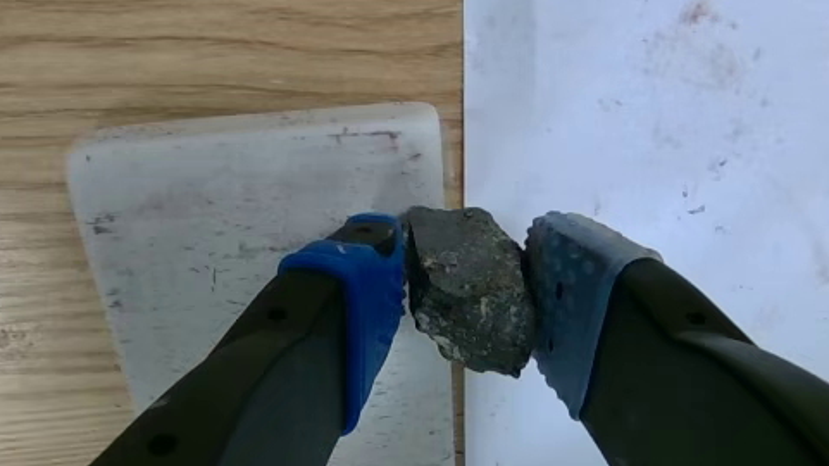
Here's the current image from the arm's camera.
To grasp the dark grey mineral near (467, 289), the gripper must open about 2.2cm.
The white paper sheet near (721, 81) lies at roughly 12.5cm from the camera.
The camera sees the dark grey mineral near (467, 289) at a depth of 12.1cm.
